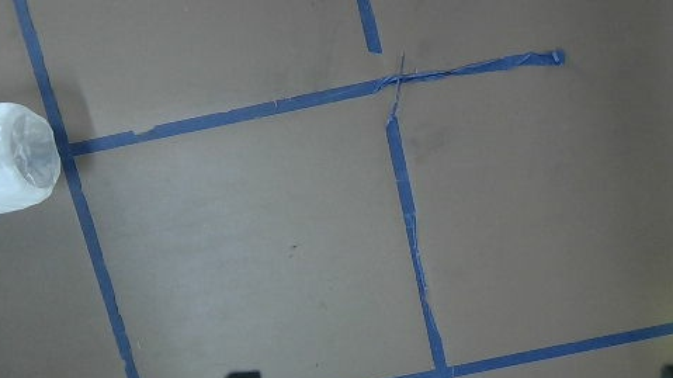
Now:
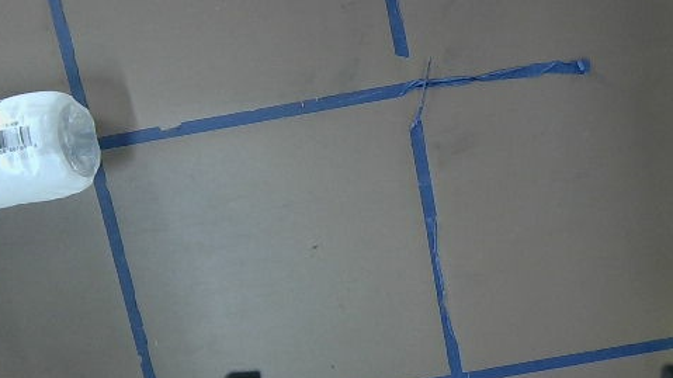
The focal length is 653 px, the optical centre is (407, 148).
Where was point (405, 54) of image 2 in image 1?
[377, 50]
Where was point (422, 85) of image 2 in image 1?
[396, 80]
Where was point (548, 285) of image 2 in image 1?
[530, 278]
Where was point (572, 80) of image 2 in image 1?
[548, 72]
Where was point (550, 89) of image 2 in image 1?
[525, 81]
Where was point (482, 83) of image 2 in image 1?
[457, 77]
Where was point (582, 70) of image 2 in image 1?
[557, 61]
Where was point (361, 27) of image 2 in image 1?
[333, 24]
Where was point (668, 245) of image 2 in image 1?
[649, 234]
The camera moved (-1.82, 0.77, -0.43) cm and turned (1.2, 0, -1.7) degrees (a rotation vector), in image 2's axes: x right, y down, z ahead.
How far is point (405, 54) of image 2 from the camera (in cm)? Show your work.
In image 1: (377, 50)
Lens distortion: small
Without the rotation = (377, 50) rotated by (-1.2, 0, 1.7) degrees = (380, 63)
Parallax in x = 380 - 405 = -25 px
Pixels from centre = 380 - 407 = -27 px
Depth = (focal length × move right - pixels from centre × move ahead) / parallax = (653 × (-1.82) - (-27) × (-0.43)) / (-25) = (-1188.46 - 11.61) / (-25) = -1200.07 / (-25) = 48.0 cm
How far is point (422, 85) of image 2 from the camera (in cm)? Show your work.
In image 1: (396, 80)
Lens distortion: small
Without the rotation = (396, 80) rotated by (-1.2, 0, 1.7) degrees = (398, 93)
Parallax in x = 398 - 422 = -24 px
Pixels from centre = 398 - 407 = -9 px
Depth = (focal length × move right - pixels from centre × move ahead) / parallax = (653 × (-1.82) - (-9) × (-0.43)) / (-24) = (-1188.46 - 3.87) / (-24) = -1192.33 / (-24) = 49.7 cm
